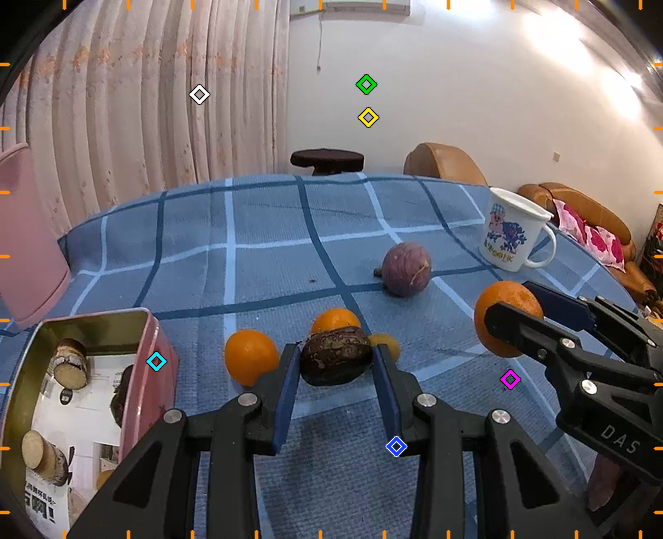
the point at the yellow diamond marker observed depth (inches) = 80
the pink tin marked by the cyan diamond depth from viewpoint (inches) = 5
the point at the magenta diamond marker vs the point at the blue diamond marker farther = point at the magenta diamond marker
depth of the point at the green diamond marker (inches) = 72
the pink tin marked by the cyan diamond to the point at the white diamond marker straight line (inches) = 60
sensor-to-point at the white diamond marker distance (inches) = 38
